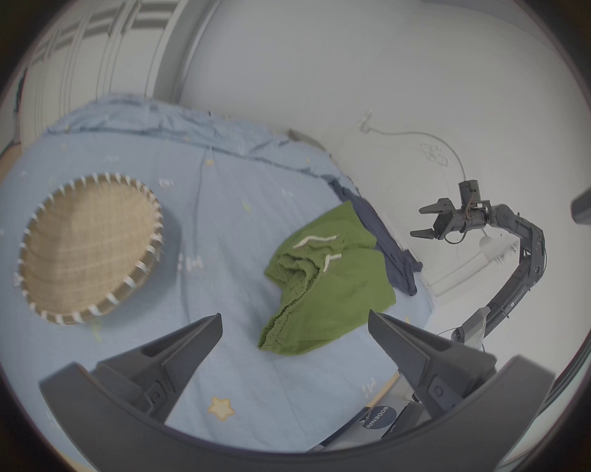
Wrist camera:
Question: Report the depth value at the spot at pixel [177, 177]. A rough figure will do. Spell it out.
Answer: thirty-six centimetres

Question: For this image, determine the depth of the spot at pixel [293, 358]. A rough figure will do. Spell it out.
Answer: twenty-four centimetres

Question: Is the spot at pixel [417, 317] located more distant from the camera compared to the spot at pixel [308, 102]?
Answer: no

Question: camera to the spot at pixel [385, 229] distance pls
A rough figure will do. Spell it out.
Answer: ninety-two centimetres

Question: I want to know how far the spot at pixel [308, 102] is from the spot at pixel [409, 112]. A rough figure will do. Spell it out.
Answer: one hundred centimetres

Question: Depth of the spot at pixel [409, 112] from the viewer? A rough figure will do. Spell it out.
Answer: eighty-one centimetres

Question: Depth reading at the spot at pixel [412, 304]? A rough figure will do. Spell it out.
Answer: fifty-five centimetres

